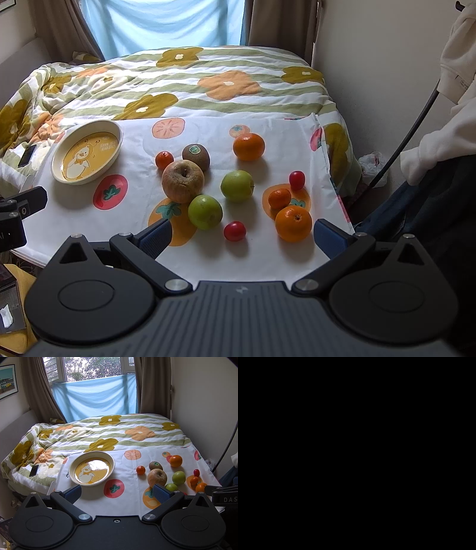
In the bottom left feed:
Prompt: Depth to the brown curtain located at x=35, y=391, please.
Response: approximately 111.2 cm

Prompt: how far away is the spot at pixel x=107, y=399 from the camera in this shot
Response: approximately 152.2 cm

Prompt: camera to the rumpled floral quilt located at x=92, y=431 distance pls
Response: approximately 117.5 cm

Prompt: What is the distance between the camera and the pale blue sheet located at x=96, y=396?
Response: approximately 148.6 cm

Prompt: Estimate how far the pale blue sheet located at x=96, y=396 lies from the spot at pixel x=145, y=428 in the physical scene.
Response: approximately 96.1 cm

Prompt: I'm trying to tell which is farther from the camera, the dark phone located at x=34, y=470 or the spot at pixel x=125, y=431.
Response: the spot at pixel x=125, y=431

